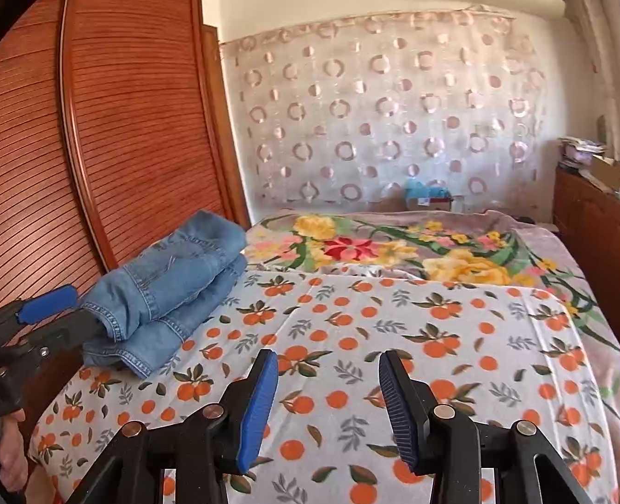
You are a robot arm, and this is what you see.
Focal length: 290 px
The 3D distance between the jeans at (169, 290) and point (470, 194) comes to 203 cm.
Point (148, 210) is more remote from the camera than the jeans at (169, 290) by 51 cm.
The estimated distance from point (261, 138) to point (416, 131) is 114 cm.
